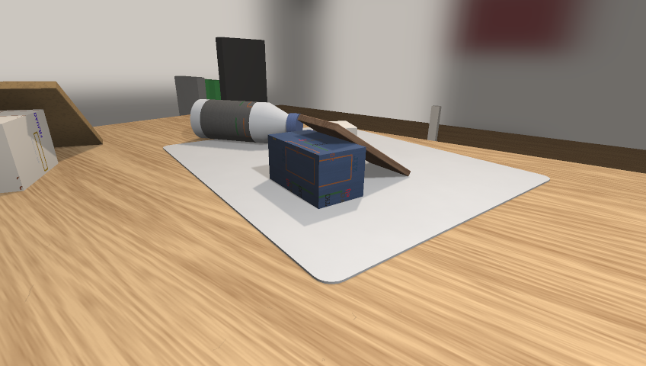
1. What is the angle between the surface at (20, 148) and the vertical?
0 degrees
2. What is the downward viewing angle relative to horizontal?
21 degrees
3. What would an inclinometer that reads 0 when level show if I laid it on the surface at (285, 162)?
90 degrees
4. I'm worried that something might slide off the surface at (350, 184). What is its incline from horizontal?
90 degrees
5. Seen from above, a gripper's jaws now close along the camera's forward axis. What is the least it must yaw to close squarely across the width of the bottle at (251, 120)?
16 degrees
